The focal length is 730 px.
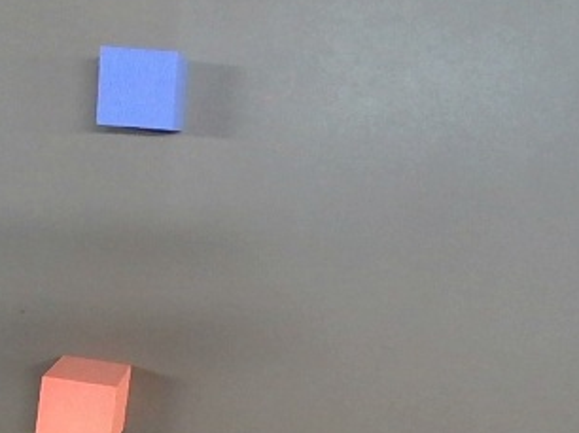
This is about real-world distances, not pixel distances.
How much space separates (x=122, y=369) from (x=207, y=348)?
76 mm

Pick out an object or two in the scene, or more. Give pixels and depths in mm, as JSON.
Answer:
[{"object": "purple block", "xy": [137, 86], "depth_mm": 560}, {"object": "orange block", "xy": [82, 409], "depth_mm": 589}]

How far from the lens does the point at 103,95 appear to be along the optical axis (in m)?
0.560

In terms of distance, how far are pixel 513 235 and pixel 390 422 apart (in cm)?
19.8

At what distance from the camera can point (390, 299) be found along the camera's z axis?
2.108 ft

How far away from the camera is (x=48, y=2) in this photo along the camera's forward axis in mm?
609

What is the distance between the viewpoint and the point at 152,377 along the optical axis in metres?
0.649

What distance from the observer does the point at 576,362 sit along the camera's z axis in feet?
2.134

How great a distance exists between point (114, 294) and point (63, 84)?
186 millimetres

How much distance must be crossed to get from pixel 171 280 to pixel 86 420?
135mm

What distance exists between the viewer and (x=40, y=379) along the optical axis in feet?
2.127

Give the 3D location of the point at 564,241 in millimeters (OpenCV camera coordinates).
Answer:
(238, 21, 637)

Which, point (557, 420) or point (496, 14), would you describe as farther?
point (557, 420)

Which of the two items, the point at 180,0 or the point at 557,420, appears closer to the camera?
the point at 180,0

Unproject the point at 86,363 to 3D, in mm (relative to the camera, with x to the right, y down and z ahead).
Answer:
(-177, 129, 632)

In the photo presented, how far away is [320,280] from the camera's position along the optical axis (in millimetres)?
640

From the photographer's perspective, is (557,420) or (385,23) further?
(557,420)

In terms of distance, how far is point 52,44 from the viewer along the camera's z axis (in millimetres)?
613
